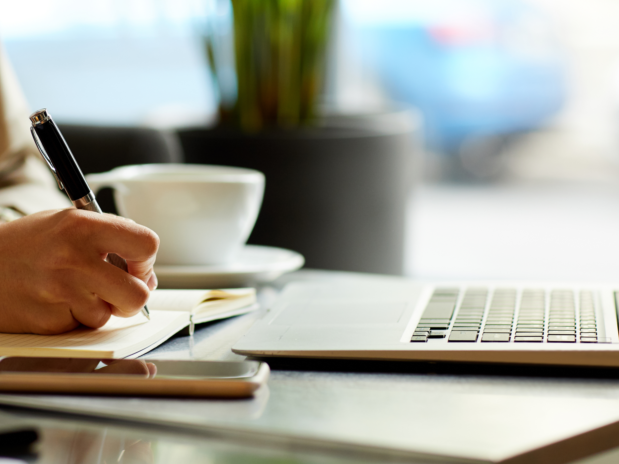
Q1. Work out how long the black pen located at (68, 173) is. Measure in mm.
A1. 137 millimetres

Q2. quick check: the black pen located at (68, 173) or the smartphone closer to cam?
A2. The smartphone

